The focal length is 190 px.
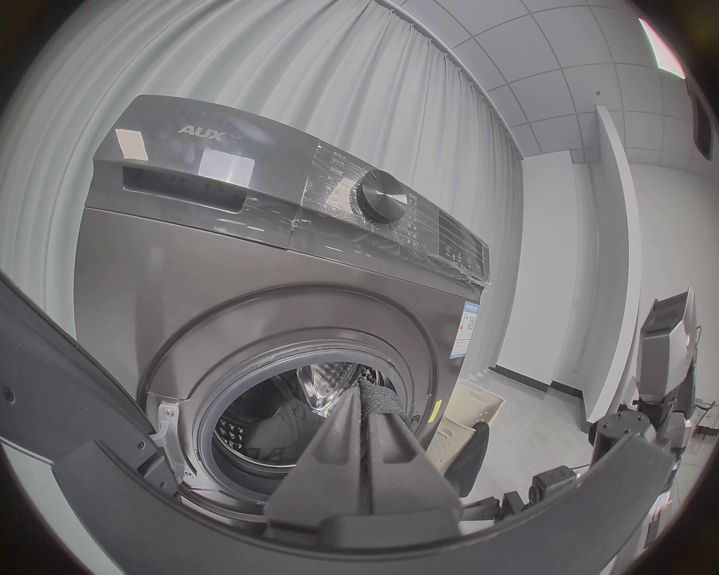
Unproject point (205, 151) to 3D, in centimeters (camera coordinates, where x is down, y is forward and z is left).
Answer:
(-11.3, 11.5, 12.8)

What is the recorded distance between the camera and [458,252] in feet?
0.958

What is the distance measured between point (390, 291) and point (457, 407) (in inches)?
37.24

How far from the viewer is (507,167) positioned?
1.649 meters

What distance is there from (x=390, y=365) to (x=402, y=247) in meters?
0.163

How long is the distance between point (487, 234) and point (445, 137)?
81.5 centimetres

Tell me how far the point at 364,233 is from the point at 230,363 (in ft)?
0.633

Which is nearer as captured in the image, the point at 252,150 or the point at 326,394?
the point at 252,150

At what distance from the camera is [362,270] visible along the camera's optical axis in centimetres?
21.1

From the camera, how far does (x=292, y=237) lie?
0.169m

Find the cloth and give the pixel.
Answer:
[377,398]

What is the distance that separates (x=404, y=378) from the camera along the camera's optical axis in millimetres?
292

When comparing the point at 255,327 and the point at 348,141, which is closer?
the point at 255,327

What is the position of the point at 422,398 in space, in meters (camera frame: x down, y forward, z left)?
(0.212, 0.328, -0.120)

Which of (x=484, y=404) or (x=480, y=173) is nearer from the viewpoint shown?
(x=484, y=404)

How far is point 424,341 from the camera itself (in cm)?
29.5

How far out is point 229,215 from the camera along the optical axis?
14.0 cm

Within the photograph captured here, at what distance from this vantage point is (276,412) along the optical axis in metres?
0.408
